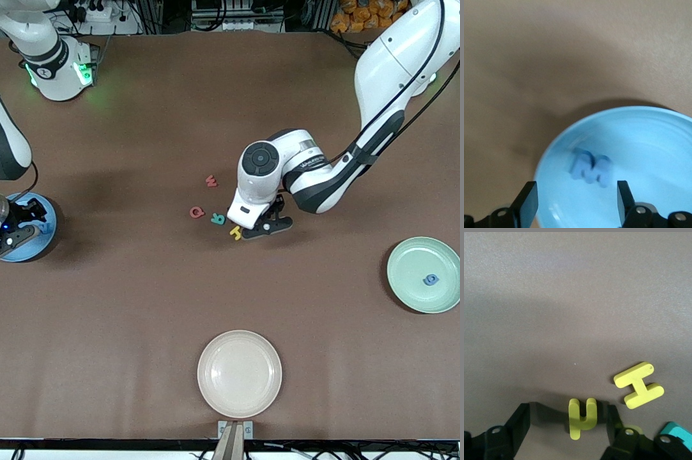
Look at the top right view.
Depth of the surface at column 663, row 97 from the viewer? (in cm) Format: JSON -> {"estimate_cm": 18.5}
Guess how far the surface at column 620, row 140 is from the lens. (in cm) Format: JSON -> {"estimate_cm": 19.9}
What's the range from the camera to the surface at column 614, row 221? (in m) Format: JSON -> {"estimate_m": 0.224}
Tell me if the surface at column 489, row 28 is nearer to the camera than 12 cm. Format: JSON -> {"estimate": false}
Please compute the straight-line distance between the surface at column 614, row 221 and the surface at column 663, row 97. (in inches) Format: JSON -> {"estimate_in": 5.6}
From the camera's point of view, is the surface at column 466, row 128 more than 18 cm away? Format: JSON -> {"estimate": true}
